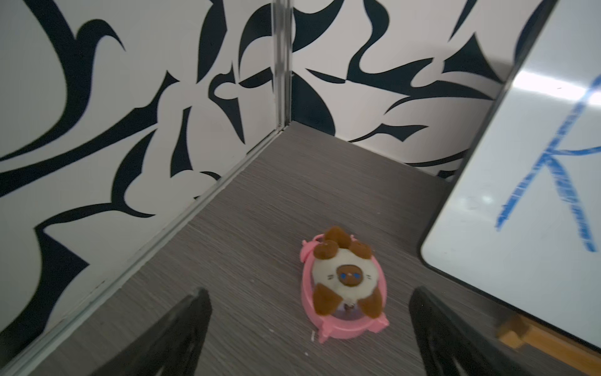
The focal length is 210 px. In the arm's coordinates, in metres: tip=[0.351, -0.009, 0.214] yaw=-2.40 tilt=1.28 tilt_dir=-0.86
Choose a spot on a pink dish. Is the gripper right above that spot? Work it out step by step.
Pink dish: pixel (338, 328)
Where the gripper would land: (284, 369)
Error right in the picture ≈ 0.054 m
Error up in the picture ≈ 0.028 m
Picture right, in the arm's axes = (cos(yaw), sin(yaw)) = (cos(-2.40), sin(-2.40)) = (-0.737, -0.675)
Picture up, in the arm's axes = (-sin(yaw), cos(yaw)) = (0.675, -0.737)
Move = error right × picture right + error up × picture up = 0.054 × (-0.737, -0.675) + 0.028 × (0.675, -0.737) = (-0.021, -0.057) m
New position = tip + move = (0.351, -0.009) + (-0.021, -0.057) = (0.330, -0.066) m
Length of the move = √((-0.021)² + (-0.057)²) = 0.061 m
Lined up (within 0.02 m)? 0.061 ≥ 0.02, so no
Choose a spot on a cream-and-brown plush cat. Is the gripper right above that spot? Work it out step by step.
Cream-and-brown plush cat: pixel (344, 276)
Where the gripper would land: (284, 369)
Error right in the picture ≈ 0.058 m
Error up in the picture ≈ 0.066 m
Picture right, in the arm's axes = (cos(yaw), sin(yaw)) = (cos(-2.40), sin(-2.40)) = (-0.737, -0.675)
Picture up, in the arm's axes = (-sin(yaw), cos(yaw)) = (0.675, -0.737)
Move = error right × picture right + error up × picture up = 0.058 × (-0.737, -0.675) + 0.066 × (0.675, -0.737) = (0.002, -0.088) m
New position = tip + move = (0.351, -0.009) + (0.002, -0.088) = (0.353, -0.097) m
Length of the move = √(0.002² + (-0.088)²) = 0.088 m
Lined up (within 0.02 m)? 0.088 ≥ 0.02, so no
